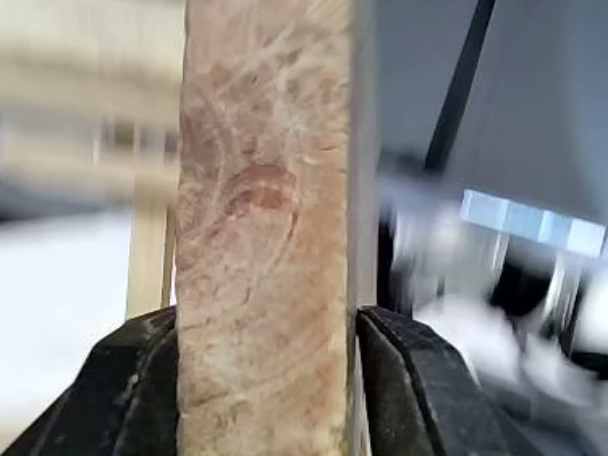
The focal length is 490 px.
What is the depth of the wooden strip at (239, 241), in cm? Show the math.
Actual span ≈ 2.9 cm
Edges: (178, 240), (348, 243)
Apparent span = √((348 - 178)² + (243 - 240)²) = 170 px
Depth = focal length · actual span / apparent span = 490 · 2.9 / 170 = 8.4 cm
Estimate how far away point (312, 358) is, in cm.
7.9
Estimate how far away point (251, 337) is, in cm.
8.0
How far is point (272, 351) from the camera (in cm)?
7.9
